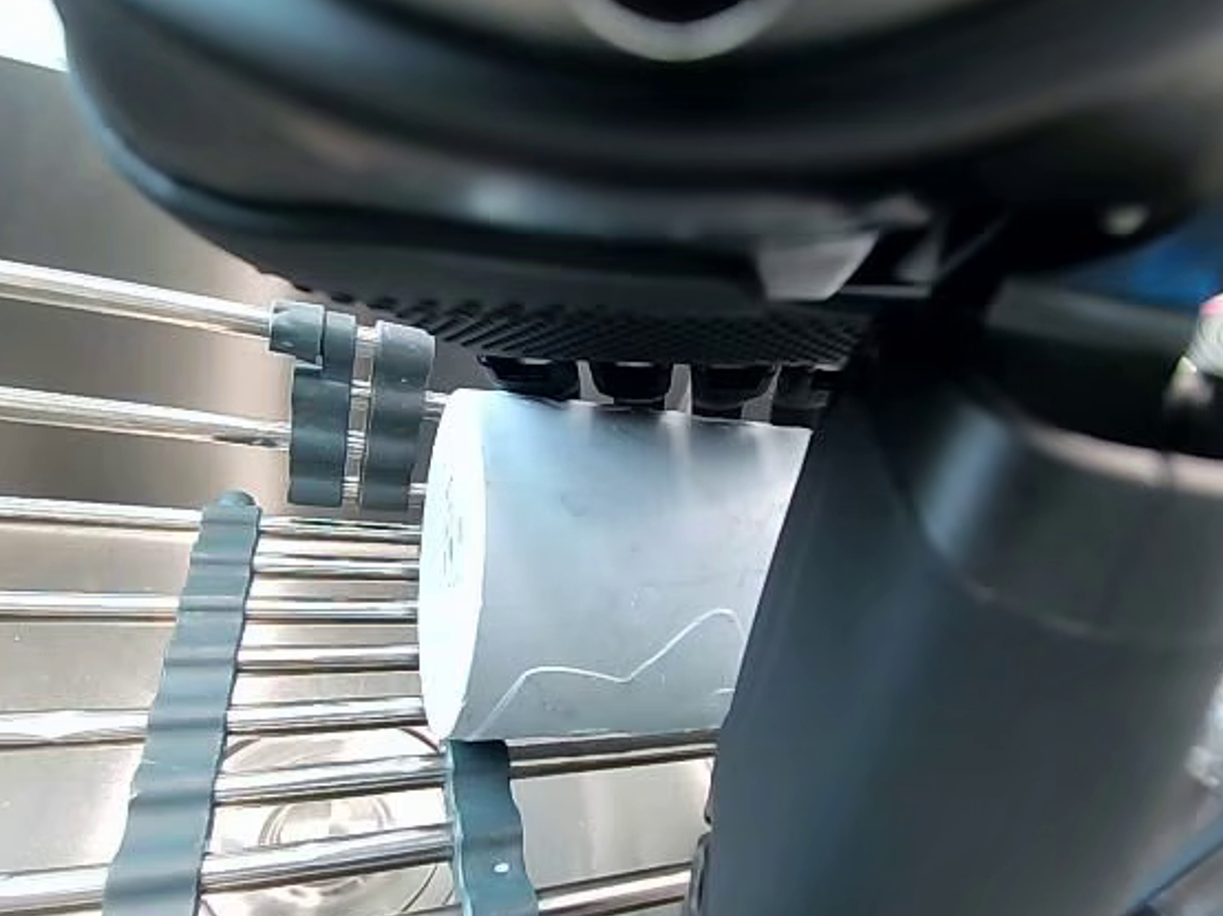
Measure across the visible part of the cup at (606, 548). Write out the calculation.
Physical size ≈ 4.7 cm
Edge pixels: (584, 737), (622, 415)
Apparent size = √((622 - 584)² + (737 - 415)²) = 324 px
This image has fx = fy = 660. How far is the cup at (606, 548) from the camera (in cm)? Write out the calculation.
Distance = focal length · physical size / apparent size = 660 · 4.7 / 324 = 9.6 cm
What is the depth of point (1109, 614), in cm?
4.7
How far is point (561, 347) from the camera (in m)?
0.072
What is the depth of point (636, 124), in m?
0.042
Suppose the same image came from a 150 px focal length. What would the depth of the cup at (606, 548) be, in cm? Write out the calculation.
Distance = focal length · physical size / apparent size = 150 · 4.7 / 324 = 2.2 cm
